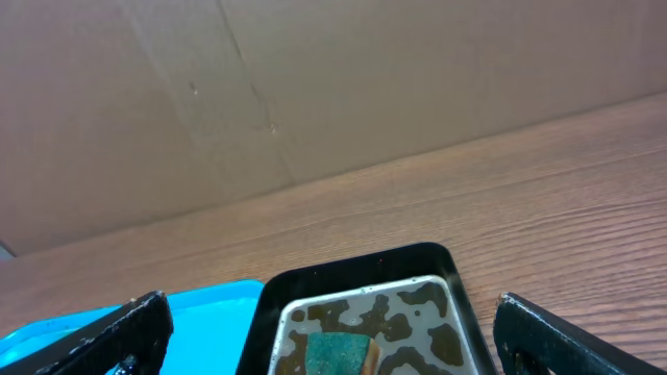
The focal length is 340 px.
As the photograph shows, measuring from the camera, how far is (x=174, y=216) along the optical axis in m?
0.710

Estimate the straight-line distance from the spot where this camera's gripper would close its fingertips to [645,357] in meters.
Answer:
0.253

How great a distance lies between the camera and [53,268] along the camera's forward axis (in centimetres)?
67.2

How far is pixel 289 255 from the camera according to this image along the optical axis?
451 mm

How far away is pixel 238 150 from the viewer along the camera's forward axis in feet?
2.047

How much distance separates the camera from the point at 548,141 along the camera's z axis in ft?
1.653

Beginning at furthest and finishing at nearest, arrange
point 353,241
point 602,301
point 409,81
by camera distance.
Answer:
point 409,81 → point 353,241 → point 602,301

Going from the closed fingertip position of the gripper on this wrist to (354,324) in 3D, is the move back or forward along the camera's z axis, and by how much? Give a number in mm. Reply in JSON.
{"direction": "forward", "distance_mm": 215}

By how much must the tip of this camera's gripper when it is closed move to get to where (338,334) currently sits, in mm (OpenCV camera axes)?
(6, 84, 174)

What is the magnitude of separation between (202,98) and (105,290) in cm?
34.5

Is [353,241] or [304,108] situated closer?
[353,241]

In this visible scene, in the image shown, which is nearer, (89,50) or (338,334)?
(338,334)

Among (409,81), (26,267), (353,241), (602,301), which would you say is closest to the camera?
(602,301)

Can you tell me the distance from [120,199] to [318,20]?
0.540 m

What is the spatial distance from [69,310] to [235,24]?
0.501 metres

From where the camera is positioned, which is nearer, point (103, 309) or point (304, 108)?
point (103, 309)

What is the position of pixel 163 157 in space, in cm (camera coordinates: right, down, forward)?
(-32.0, -5.4, 64.3)

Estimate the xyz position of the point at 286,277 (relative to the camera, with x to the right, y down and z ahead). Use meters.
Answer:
(-0.046, 0.094, 0.349)

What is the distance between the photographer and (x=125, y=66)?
56.2 centimetres

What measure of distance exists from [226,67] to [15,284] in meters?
0.601

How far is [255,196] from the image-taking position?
0.670m

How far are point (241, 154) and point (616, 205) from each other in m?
0.545

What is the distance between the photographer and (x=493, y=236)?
0.361 meters

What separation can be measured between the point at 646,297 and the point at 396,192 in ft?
0.996

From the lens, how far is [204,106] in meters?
0.587

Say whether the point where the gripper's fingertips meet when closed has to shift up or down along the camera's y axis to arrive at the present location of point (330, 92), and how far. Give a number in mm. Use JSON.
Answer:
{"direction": "up", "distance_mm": 190}

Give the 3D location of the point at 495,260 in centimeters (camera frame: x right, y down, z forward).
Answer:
(16.2, 7.4, 33.1)
